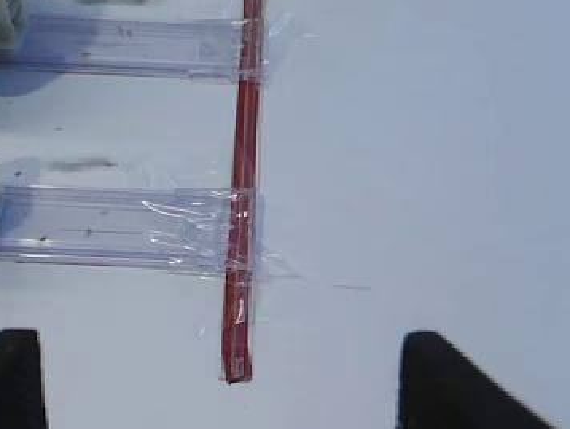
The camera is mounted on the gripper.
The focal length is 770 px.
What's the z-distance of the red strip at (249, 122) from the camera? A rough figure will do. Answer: It's 369 millimetres away.
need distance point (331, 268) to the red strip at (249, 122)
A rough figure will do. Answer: About 86 millimetres.
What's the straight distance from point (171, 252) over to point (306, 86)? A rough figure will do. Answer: I get 114 millimetres.
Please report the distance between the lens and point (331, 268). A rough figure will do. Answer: 328 millimetres.
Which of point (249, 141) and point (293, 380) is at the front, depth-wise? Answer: Point (293, 380) is closest.
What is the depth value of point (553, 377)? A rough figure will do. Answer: Around 309 millimetres.
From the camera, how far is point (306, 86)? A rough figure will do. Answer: It's about 384 millimetres away.
